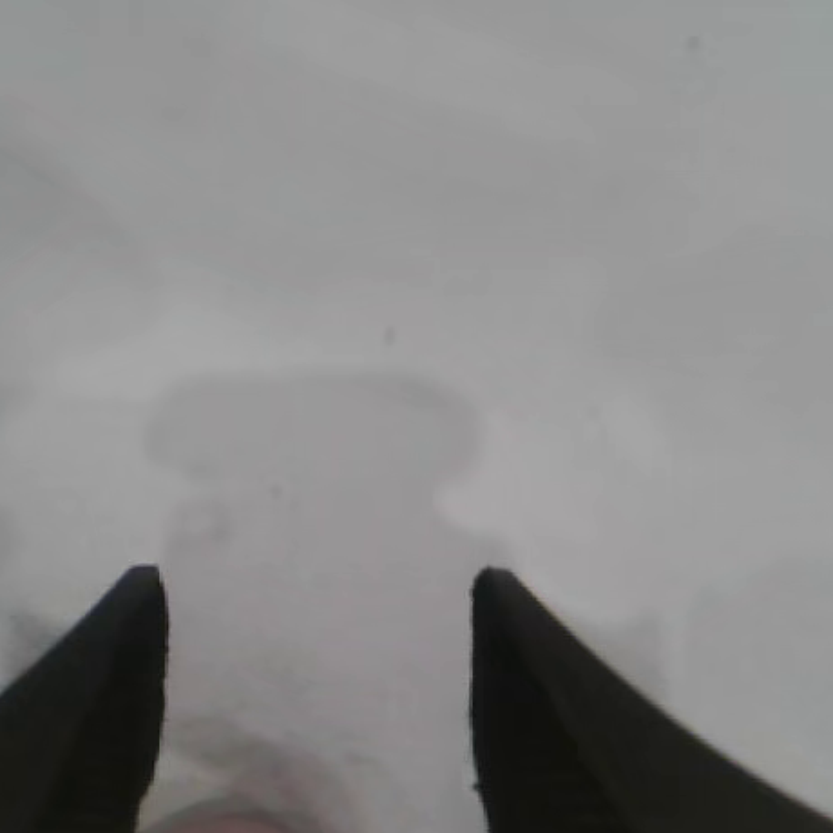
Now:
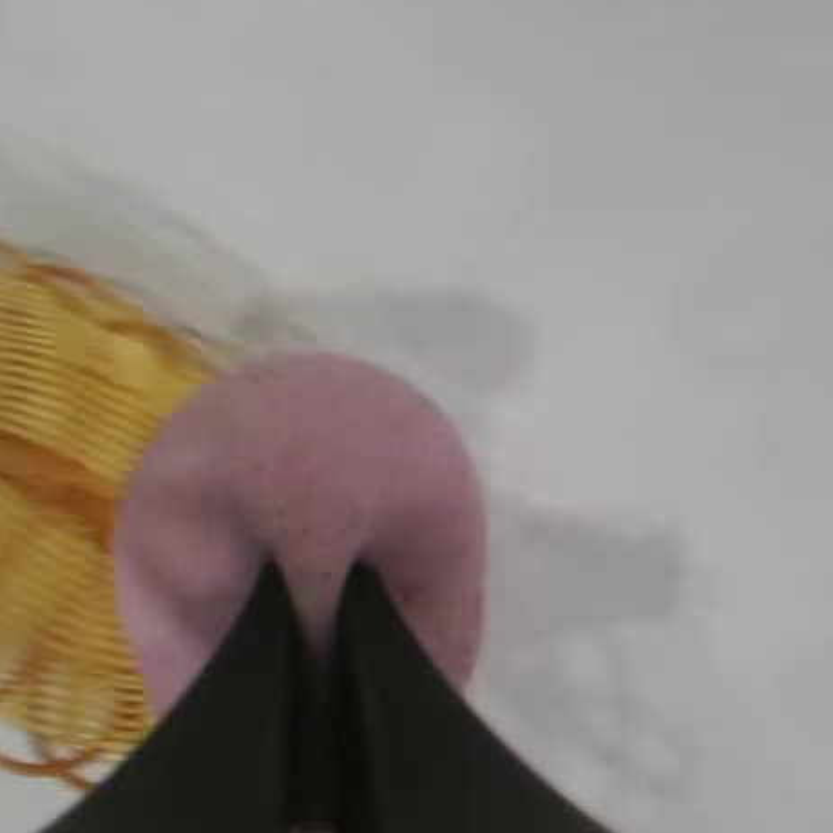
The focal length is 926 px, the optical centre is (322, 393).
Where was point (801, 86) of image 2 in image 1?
[295, 255]
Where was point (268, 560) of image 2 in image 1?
moved
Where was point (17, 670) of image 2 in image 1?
out of view
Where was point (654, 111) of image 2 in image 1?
[159, 316]
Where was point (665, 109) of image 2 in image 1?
[170, 312]
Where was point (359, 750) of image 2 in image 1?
on the gripper
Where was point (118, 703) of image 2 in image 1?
out of view
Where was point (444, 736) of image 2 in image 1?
on the gripper
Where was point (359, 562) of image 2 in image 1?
moved
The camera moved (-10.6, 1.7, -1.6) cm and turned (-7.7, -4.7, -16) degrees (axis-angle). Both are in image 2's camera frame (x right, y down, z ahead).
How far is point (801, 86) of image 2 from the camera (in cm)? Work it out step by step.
Match in image 1: (295, 255)
Lens distortion: small
Corrected for the turn = (295, 255) rotated by (7.7, 4.7, 16) degrees = (429, 134)
Shift in x = 429 - 801 = -372 px
Pixels from centre = 429 - 322 = 107 px
Depth = (focal length × move right - pixels from centre × move ahead) / shift = (926 × (-10.6) - 107 × (-1.6)) / (-372) = (-9815.6 - (-171.2)) / (-372) = -9644.4 / (-372) = 25.9 cm
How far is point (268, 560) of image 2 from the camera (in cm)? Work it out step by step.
Match in image 1: it moved, so can't triangulate
Depth by eye ≈ 11.9 cm
